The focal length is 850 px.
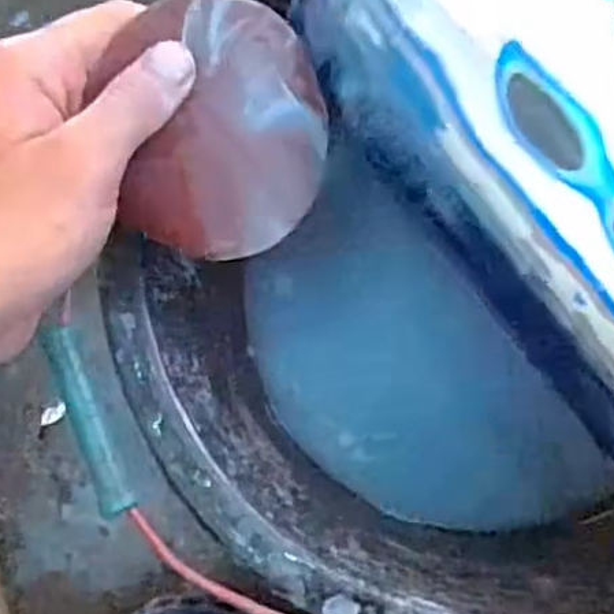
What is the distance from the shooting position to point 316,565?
0.318m

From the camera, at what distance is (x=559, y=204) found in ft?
0.906

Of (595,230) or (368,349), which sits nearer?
(595,230)

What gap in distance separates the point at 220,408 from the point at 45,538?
0.283m

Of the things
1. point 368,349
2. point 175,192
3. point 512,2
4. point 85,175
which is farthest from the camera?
point 368,349

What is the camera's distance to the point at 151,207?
31.0 cm

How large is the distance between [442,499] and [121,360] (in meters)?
0.203

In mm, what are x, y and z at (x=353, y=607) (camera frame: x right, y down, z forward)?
(17, 111, 314)

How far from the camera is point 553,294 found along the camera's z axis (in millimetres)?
280

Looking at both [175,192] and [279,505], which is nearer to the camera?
[175,192]

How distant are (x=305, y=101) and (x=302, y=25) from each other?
3.0cm

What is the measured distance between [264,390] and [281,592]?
6.25 inches

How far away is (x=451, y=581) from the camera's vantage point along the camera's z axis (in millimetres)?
353

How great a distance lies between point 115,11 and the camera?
297 millimetres

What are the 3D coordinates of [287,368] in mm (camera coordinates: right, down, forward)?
(-11, 34, 469)

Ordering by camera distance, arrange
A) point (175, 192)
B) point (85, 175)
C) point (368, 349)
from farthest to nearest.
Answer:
point (368, 349)
point (175, 192)
point (85, 175)

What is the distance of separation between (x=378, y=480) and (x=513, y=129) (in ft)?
0.778

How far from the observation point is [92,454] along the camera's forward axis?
0.321m

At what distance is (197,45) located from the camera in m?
0.302

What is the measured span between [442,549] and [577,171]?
20.4cm

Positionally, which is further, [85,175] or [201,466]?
[201,466]

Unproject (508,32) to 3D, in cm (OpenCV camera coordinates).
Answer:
(6.6, -9.0, 28.2)

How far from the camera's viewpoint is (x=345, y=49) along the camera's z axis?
0.312 metres
